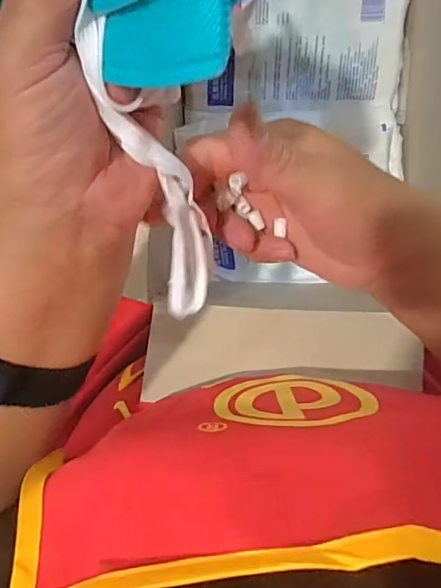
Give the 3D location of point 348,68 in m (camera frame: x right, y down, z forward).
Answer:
(0.107, -0.193, 0.410)

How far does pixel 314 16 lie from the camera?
39.1 cm

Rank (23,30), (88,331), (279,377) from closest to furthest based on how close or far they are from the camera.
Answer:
(23,30) → (88,331) → (279,377)

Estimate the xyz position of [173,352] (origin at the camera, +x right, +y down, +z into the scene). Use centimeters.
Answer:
(-3.3, 3.8, 34.4)

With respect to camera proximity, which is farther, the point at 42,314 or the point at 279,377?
the point at 279,377

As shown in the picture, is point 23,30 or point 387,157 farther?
point 387,157

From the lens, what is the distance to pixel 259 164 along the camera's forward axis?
19.0 centimetres

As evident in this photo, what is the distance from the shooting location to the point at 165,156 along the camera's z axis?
185 mm

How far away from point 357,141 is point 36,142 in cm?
31.7

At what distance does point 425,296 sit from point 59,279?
0.174 m

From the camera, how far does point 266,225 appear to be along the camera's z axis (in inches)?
10.37

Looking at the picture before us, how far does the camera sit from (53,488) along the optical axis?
20.8cm

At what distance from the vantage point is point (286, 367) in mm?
338

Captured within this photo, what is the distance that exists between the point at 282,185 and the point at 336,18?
0.277 metres

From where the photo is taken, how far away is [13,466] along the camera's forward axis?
229 millimetres

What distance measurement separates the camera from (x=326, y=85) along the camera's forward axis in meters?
0.415

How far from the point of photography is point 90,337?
0.218m

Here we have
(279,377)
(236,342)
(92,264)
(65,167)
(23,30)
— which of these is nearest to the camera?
(23,30)

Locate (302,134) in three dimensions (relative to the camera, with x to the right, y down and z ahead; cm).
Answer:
(3.7, -7.3, 22.2)

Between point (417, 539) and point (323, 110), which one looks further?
point (323, 110)

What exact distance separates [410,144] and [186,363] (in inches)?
10.13

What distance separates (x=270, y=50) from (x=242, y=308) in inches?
8.74

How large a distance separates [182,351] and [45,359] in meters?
0.145
